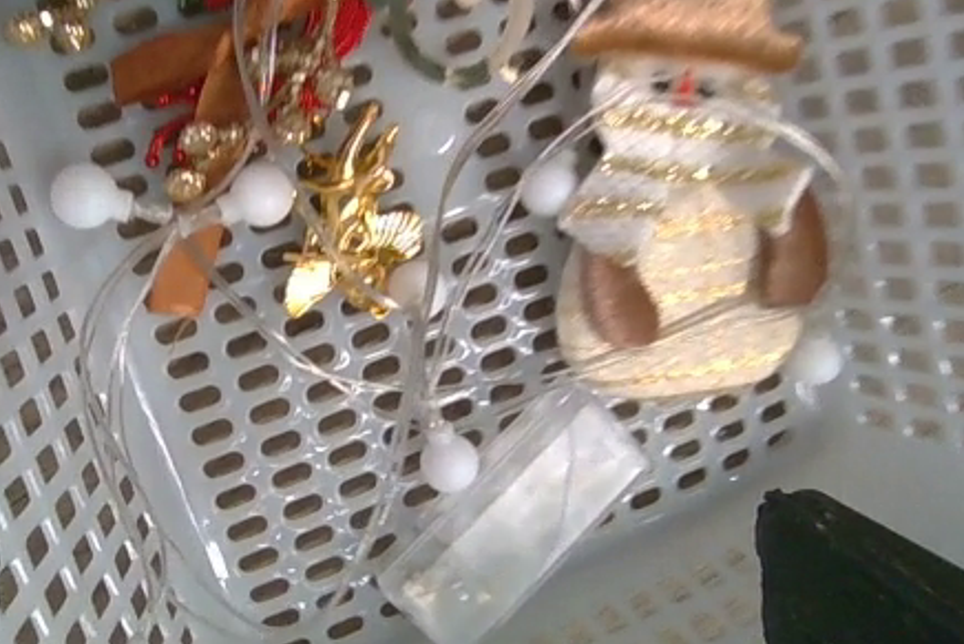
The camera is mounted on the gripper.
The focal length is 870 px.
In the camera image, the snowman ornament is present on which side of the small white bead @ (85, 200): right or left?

right

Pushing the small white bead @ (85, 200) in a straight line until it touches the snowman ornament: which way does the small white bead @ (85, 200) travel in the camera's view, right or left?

right

